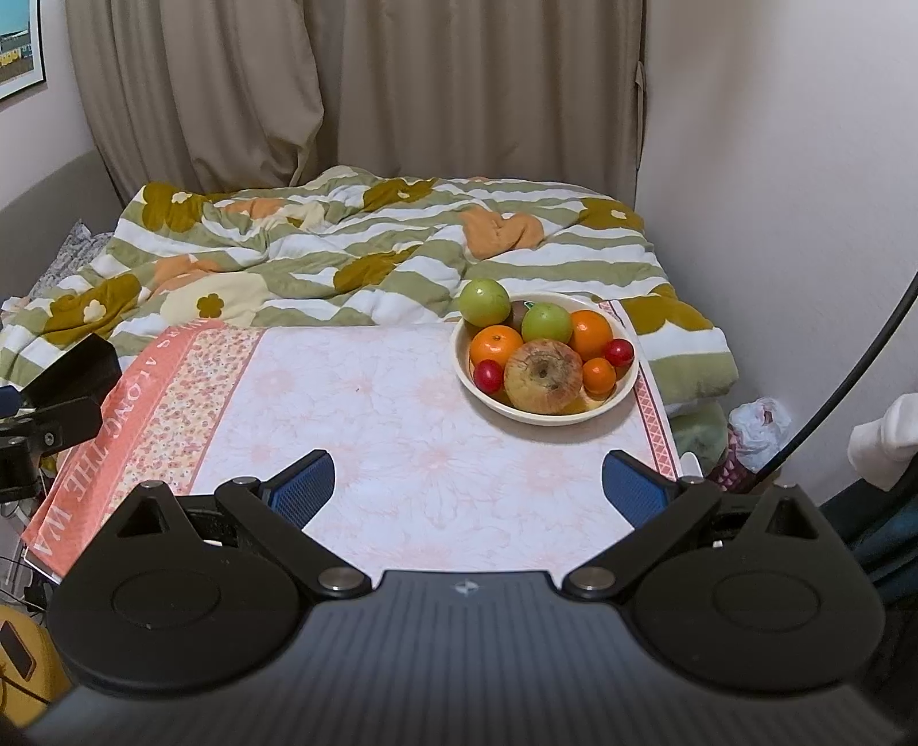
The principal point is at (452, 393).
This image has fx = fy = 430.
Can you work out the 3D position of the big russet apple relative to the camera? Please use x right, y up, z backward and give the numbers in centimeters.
[7.0, -2.1, -37.7]
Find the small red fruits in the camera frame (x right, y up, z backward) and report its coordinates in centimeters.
[2.3, -2.1, -40.4]
